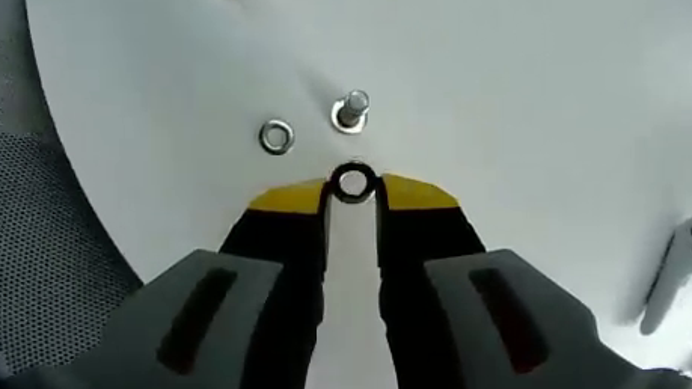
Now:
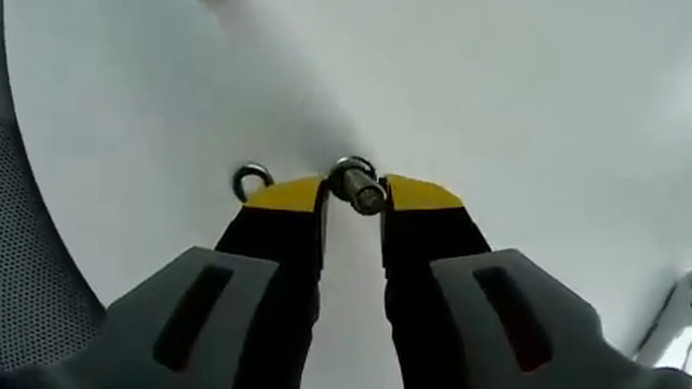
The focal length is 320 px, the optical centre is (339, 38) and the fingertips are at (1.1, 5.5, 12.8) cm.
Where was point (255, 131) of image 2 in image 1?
[275, 114]
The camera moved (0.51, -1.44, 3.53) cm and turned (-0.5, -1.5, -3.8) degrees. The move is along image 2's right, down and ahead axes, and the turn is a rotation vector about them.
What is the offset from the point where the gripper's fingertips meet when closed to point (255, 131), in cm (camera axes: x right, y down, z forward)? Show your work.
In image 1: (275, 114)
Lens distortion: too large to triangulate
Depth ≈ 13.5 cm
Right of the camera ≈ -3.8 cm
Down from the camera ≈ 4.2 cm
From the fingertips = (right, down, depth) − fingertips = (-3.8, 4.2, 13.5) − (1.1, 5.5, 12.8) = (-4.9, -1.3, 0.7) cm
Is that point where the fingertips would close? maybe
